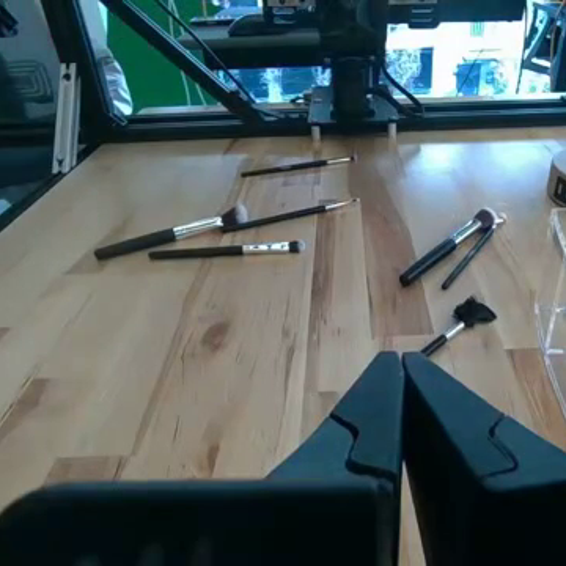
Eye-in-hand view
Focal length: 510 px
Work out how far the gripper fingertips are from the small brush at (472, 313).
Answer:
26.5 centimeters
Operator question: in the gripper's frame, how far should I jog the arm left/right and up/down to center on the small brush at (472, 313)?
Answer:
right: 7.1 centimeters, down: 9.2 centimeters
